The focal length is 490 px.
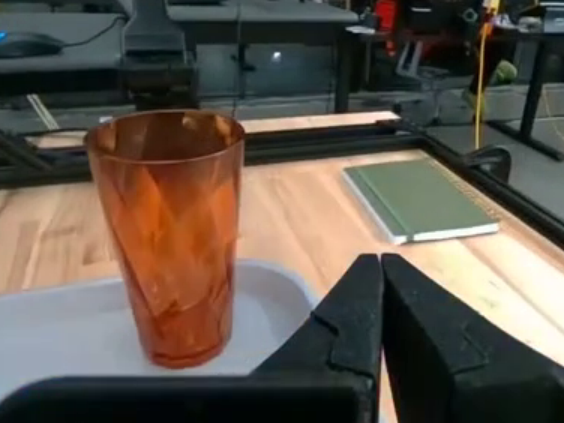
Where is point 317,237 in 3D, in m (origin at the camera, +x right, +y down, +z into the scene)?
(0.037, 0.026, 0.497)

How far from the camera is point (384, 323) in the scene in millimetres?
81

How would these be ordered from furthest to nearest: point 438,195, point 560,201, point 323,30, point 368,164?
point 560,201 > point 323,30 > point 368,164 > point 438,195

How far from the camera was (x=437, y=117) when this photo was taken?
3.390 meters

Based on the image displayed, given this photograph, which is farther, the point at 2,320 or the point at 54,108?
the point at 54,108

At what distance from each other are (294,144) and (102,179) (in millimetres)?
432

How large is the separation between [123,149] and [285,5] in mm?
920

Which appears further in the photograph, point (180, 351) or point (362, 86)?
point (362, 86)

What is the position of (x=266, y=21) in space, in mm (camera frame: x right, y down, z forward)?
(-30, -384, 983)

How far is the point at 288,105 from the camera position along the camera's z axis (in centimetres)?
346.0

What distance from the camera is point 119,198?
278 mm

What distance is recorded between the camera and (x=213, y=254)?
0.306 m

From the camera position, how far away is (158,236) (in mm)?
286

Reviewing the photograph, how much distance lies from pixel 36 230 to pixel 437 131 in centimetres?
314.5

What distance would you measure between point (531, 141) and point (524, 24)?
0.859 m

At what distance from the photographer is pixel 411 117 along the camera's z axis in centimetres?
336.2

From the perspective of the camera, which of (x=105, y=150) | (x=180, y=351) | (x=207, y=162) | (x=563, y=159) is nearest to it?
(x=207, y=162)

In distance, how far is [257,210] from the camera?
544mm

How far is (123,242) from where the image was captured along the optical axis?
29.6 cm

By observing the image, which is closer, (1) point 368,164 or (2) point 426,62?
(1) point 368,164

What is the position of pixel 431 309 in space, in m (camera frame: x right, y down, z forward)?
(0.024, 0.015, 0.075)

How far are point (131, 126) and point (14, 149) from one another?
32.1 cm

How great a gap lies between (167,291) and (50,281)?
0.176 m
